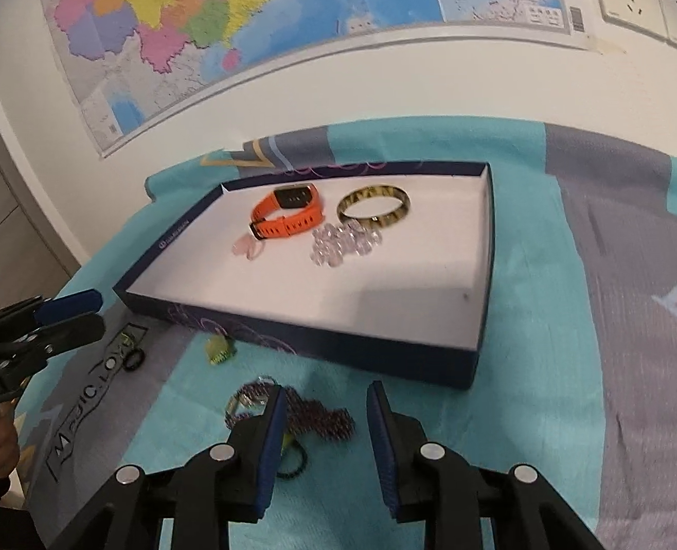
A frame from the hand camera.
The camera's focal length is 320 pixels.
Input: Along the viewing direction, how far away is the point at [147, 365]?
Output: About 19.8 cm.
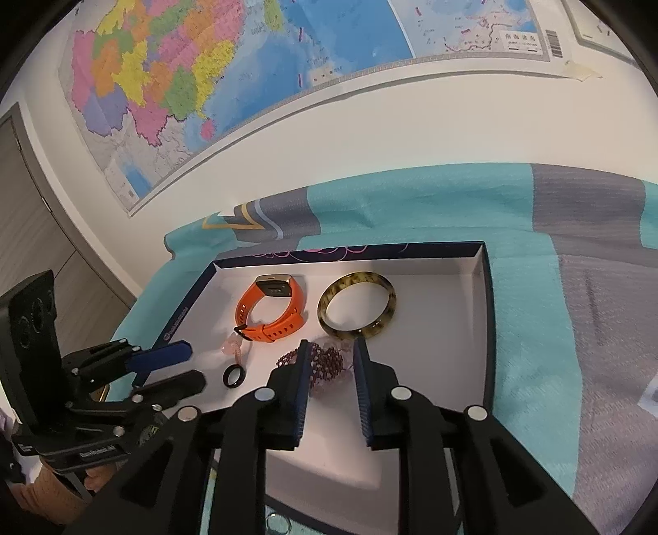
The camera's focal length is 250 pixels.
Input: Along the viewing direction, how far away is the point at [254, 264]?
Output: About 26.4 cm.
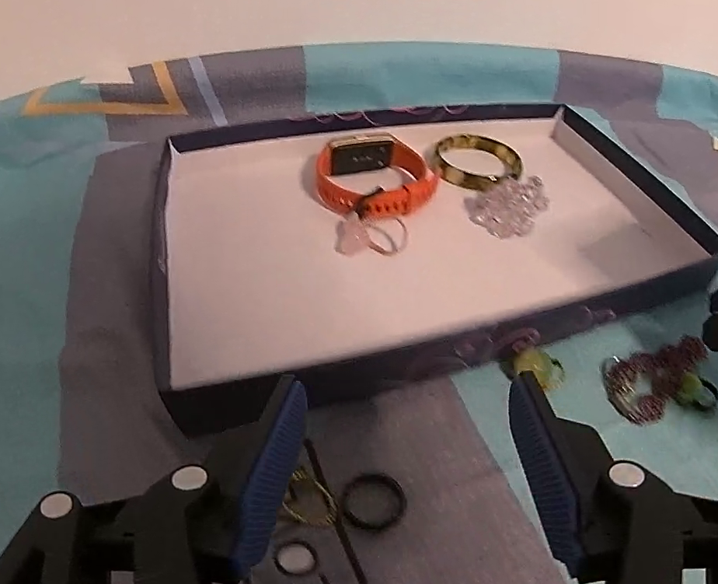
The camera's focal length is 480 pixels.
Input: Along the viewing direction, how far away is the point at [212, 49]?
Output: About 33.7 cm.
